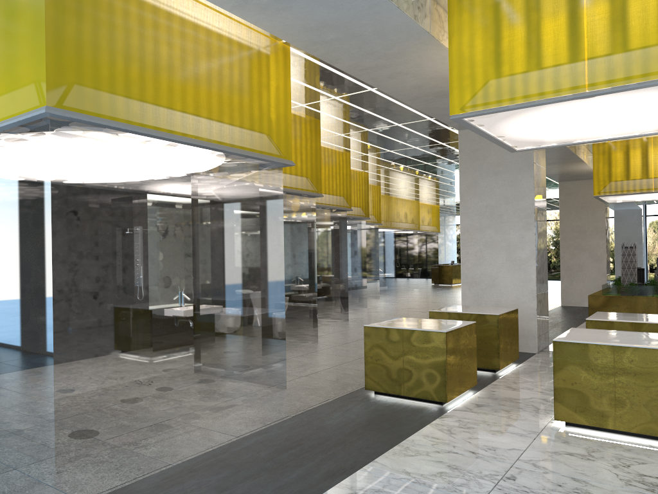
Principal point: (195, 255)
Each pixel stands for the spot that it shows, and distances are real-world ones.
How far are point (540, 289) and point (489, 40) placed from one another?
8.04m

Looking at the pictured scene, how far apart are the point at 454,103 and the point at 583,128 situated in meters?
2.45

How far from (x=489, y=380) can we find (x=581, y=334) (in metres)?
2.63

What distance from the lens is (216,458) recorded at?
6.25m

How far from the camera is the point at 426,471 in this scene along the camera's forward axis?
580 centimetres

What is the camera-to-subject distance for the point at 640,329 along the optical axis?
891 cm

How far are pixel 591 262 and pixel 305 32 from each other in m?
22.0

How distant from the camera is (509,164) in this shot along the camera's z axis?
1290cm

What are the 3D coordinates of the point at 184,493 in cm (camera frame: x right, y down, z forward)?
(-12, 231, 533)

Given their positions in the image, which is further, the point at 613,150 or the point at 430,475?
the point at 613,150

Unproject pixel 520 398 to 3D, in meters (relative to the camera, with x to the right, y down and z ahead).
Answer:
(5.11, 2.26, 8.66)

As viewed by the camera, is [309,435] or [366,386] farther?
[366,386]

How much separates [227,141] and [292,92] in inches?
184

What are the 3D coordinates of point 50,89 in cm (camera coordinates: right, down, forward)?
(-156, -179, 593)

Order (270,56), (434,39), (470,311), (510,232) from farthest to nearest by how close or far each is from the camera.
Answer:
(510,232)
(470,311)
(270,56)
(434,39)

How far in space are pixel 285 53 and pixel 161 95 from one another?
3.28 m

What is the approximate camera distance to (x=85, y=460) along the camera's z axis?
20.5ft

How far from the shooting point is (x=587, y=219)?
76.0 ft

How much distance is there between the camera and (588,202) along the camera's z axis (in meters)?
23.1

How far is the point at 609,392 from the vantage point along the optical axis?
6.79 metres

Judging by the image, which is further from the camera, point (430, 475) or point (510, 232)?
point (510, 232)

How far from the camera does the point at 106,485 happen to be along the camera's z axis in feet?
18.1

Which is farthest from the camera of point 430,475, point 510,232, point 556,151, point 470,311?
point 556,151
